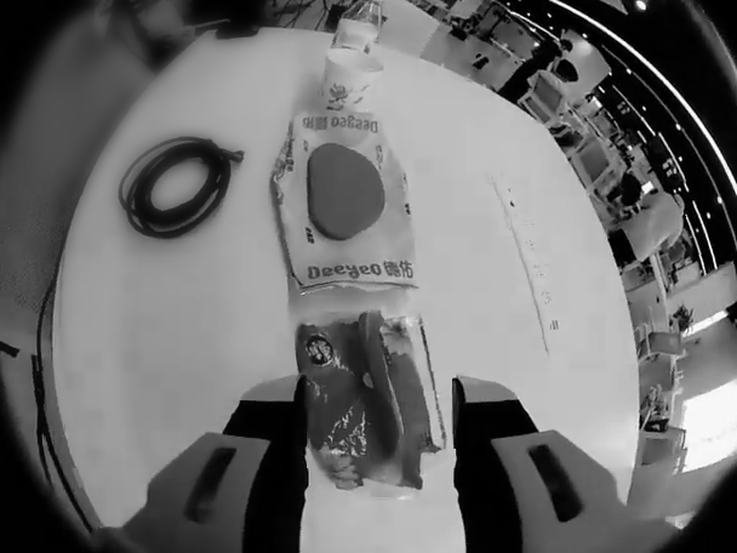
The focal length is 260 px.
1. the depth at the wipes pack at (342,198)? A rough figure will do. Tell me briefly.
227 millimeters from the camera.
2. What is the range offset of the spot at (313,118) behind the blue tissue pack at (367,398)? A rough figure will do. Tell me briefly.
Roughly 80 millimeters.
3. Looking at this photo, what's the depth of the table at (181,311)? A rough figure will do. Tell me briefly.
It's roughly 156 millimeters from the lens.
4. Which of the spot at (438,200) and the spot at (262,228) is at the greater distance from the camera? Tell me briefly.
It would be the spot at (438,200).
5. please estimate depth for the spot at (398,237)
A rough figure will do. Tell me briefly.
Around 233 millimeters.
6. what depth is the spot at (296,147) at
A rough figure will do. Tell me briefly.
It's 231 millimeters away.
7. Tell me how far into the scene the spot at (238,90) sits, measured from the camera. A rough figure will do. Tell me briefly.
The depth is 251 millimeters.
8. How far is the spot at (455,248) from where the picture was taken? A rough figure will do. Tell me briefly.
Roughly 269 millimeters from the viewpoint.
